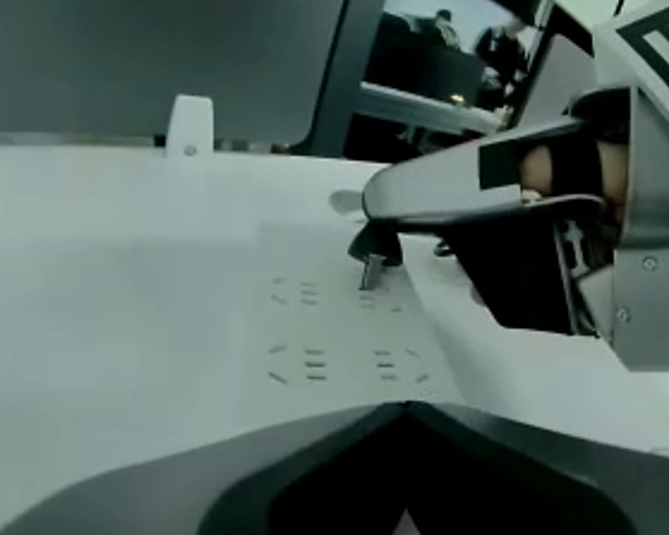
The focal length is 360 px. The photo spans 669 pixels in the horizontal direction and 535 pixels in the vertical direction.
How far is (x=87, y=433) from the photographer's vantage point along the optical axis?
122 mm

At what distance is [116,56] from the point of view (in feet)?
0.835

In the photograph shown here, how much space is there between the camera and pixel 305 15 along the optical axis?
0.943ft

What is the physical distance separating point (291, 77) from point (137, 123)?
14.6cm

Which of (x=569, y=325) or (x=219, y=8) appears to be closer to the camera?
(x=569, y=325)

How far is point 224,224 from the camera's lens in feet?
0.831

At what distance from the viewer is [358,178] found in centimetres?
39.0

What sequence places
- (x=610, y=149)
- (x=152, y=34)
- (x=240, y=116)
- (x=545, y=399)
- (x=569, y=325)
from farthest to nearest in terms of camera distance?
(x=240, y=116) > (x=152, y=34) > (x=545, y=399) > (x=569, y=325) > (x=610, y=149)

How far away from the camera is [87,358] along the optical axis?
145mm

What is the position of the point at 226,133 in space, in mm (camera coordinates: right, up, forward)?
(-107, 127, 335)

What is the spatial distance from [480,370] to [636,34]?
0.187 meters

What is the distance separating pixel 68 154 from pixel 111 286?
0.175 m

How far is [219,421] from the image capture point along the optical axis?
140 mm

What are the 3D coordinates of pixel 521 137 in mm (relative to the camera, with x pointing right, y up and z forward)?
(75, 53, 128)

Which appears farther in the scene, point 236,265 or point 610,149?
point 236,265

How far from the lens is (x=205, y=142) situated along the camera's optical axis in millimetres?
327

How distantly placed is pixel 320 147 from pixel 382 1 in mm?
314

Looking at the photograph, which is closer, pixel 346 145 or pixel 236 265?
pixel 236 265

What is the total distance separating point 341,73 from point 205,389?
0.648 meters

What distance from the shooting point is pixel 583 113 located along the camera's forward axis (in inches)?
4.57

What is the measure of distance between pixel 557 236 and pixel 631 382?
16.2 centimetres

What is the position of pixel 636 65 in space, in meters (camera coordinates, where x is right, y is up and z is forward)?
(0.112, 0.076, 0.094)

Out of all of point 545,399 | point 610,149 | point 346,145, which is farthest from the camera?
point 346,145
